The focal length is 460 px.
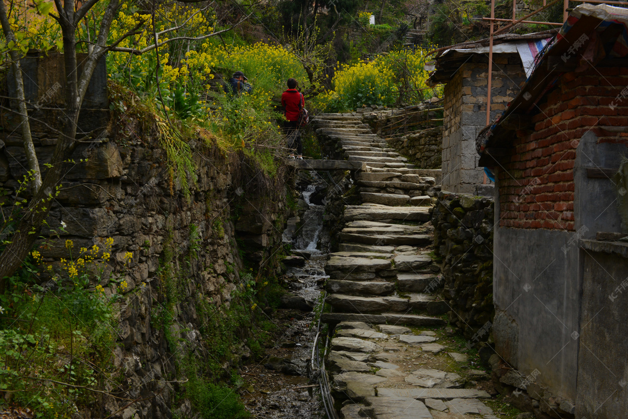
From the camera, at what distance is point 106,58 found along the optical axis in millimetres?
3924

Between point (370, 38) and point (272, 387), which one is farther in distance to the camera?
point (370, 38)

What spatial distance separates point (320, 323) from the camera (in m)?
6.66

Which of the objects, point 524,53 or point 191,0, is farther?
point 524,53

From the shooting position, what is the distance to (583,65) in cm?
310

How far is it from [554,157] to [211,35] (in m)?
2.79

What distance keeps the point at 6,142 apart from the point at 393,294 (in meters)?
4.83

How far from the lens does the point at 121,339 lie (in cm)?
346

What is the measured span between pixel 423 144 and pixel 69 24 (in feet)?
34.4

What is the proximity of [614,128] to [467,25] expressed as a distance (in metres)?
17.8

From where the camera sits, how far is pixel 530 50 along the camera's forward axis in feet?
25.1

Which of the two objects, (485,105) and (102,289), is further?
(485,105)

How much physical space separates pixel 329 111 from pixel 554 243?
1371 cm

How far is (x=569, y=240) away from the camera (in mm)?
3254

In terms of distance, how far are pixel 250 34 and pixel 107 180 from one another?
1534 centimetres

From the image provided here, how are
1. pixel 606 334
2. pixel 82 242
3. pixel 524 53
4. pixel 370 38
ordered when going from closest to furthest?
pixel 606 334, pixel 82 242, pixel 524 53, pixel 370 38

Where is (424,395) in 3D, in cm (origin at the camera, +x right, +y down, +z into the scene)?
(99, 166, 414)

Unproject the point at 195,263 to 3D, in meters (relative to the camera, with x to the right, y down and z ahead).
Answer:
(-1.43, 0.66, 5.60)

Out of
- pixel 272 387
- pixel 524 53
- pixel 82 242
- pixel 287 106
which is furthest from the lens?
pixel 287 106

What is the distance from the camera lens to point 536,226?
3.86m

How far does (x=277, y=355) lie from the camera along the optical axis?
7.07 m

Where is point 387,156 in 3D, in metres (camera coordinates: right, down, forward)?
(1.85, -1.35, 11.71)

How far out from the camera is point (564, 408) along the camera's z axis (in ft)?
10.6
